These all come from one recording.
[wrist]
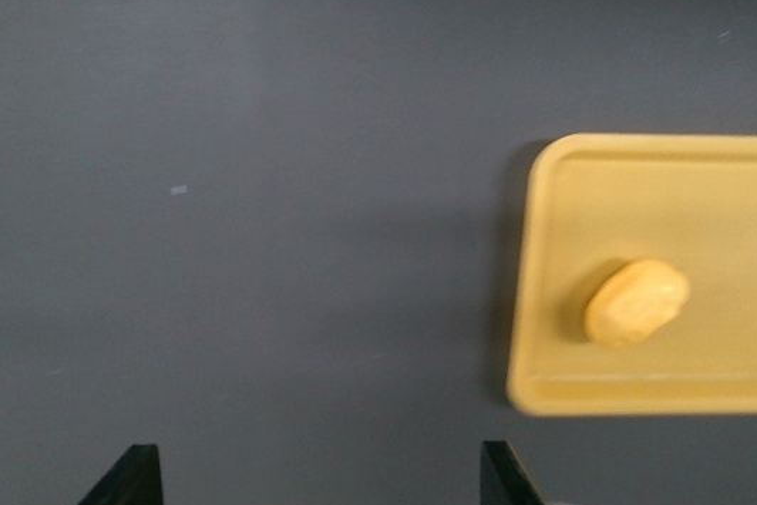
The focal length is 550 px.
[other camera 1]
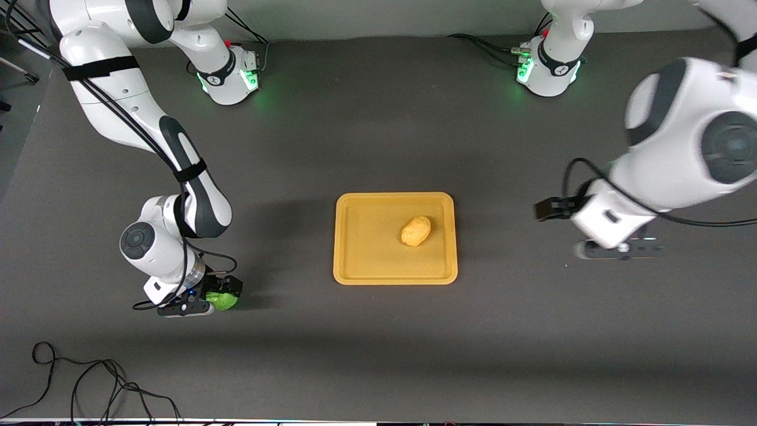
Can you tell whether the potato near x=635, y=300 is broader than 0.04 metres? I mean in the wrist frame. Yes.
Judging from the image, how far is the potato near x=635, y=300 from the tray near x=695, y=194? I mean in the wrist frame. Around 0.119 metres.
